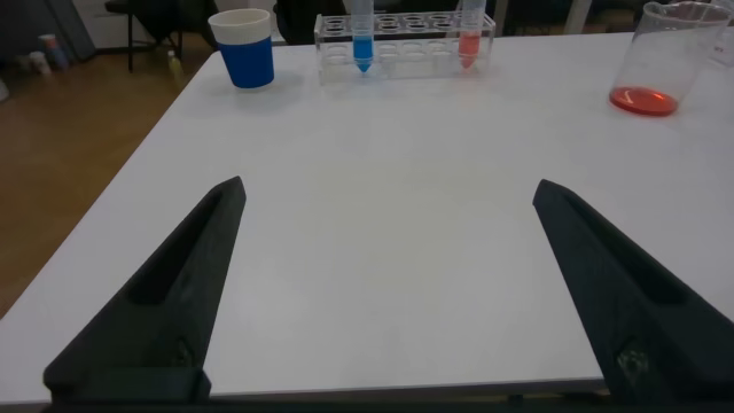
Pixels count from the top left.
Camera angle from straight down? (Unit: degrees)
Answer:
47
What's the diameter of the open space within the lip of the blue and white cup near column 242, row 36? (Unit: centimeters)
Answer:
7
